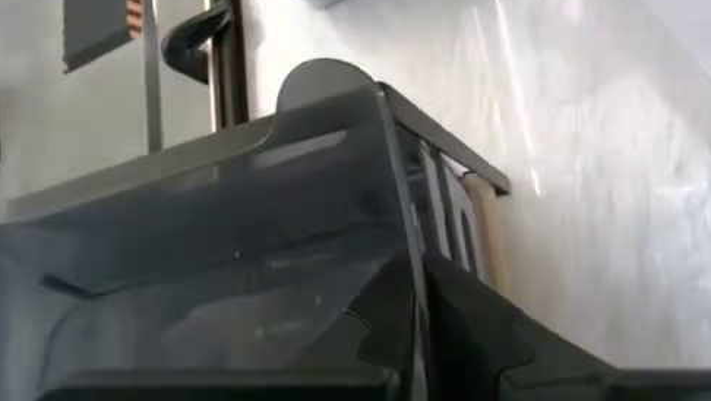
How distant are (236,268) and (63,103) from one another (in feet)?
7.20

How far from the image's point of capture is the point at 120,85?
1.83 m

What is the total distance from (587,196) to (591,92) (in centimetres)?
6.2

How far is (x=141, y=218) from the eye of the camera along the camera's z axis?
0.629ft

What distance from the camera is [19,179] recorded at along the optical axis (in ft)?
6.94

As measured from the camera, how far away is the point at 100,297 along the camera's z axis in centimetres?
23.1

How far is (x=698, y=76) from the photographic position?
248 mm

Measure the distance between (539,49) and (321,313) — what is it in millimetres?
217

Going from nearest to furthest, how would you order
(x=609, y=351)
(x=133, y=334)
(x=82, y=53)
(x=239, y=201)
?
1. (x=239, y=201)
2. (x=133, y=334)
3. (x=609, y=351)
4. (x=82, y=53)

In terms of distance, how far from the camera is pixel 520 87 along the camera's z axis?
29.5 centimetres

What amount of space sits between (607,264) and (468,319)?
0.23 m

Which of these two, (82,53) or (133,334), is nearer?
(133,334)

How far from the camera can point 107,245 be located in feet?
0.67

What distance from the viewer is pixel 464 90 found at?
0.31 meters

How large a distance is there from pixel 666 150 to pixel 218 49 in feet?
1.14

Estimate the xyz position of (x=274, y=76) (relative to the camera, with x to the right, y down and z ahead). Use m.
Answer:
(-0.067, -0.103, 0.394)

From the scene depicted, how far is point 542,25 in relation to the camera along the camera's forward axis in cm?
29.1

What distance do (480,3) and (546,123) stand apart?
3.76 inches

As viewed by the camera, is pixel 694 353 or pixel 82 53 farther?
pixel 82 53

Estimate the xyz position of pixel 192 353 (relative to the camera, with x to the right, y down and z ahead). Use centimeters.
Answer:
(-6.9, 6.5, 20.5)

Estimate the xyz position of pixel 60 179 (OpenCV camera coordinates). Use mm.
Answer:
(-1198, -88, 1964)

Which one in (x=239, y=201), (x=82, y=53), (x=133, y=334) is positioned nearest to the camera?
(x=239, y=201)
